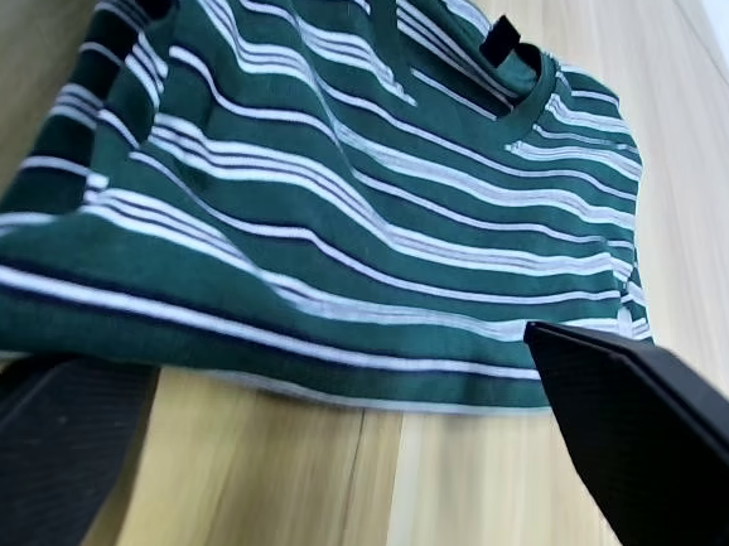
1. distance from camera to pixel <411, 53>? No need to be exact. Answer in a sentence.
The distance between the lens and pixel <411, 53> is 18 centimeters.
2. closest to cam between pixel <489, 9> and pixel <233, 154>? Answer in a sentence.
From the camera's viewpoint, the closer of pixel <489, 9> and pixel <233, 154> is pixel <233, 154>.
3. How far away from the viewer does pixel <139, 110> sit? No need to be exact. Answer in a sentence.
Relative to the camera, pixel <139, 110> sits at a depth of 9 centimeters.
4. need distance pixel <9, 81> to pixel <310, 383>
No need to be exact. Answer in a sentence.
The distance separating pixel <9, 81> and pixel <310, 383> is roughly 10 centimeters.
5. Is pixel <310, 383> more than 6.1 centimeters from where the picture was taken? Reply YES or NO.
YES
